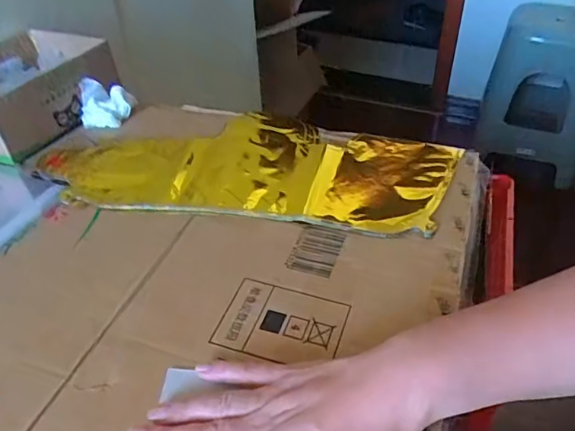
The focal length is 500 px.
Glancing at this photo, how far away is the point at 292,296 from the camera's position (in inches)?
15.55

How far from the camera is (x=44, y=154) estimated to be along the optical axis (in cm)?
54.7

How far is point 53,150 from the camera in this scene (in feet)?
1.804

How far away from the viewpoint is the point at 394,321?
376 mm

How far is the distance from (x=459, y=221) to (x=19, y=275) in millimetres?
386

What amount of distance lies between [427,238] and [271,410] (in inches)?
8.66

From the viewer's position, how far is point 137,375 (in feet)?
1.144

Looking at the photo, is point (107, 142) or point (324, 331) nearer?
point (324, 331)

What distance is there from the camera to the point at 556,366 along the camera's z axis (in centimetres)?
28.8

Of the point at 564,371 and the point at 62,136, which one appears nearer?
the point at 564,371

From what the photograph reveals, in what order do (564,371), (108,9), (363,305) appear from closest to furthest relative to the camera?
1. (564,371)
2. (363,305)
3. (108,9)

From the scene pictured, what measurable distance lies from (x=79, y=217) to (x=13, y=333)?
0.423 feet

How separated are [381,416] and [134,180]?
0.349 metres

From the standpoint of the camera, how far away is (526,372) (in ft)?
0.933

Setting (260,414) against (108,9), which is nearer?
(260,414)

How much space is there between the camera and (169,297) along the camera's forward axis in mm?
398

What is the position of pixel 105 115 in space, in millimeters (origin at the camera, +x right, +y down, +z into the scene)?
(-215, -119, 608)

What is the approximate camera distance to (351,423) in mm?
273

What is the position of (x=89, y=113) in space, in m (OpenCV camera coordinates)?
(-0.233, -0.120, 0.609)

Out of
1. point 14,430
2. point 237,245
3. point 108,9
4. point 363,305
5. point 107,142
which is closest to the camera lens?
point 14,430

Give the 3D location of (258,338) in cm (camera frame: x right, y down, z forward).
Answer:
(-2.1, 9.0, 36.9)

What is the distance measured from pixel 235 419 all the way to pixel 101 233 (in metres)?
0.234

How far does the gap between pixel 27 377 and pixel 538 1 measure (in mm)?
2337
